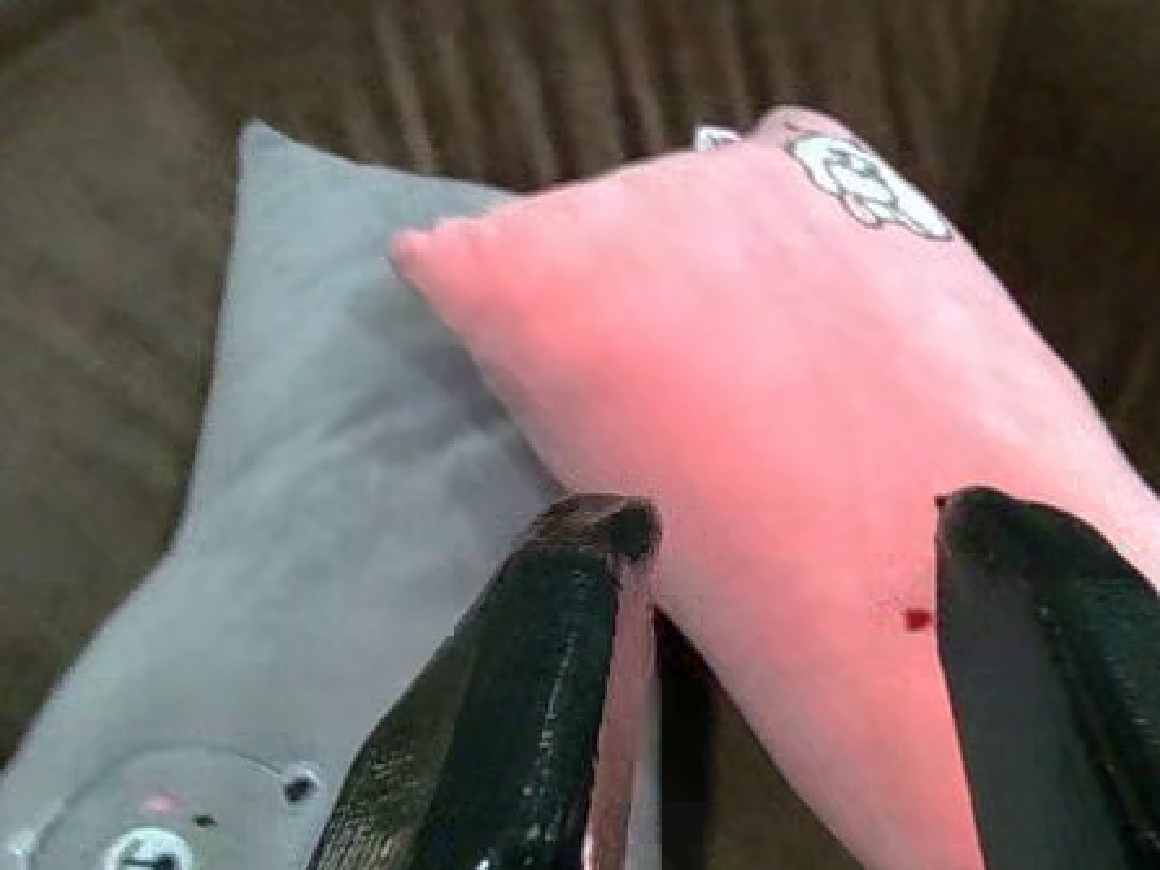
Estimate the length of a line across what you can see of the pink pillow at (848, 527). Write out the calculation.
Real size ≈ 19.3 cm
Edges: (699, 644), (1060, 363)
Apparent size = sqrt((1060 - 699)^2 + (644 - 363)^2) = 457 px
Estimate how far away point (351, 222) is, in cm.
47.4
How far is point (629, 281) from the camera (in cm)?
39.6
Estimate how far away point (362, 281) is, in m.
0.451
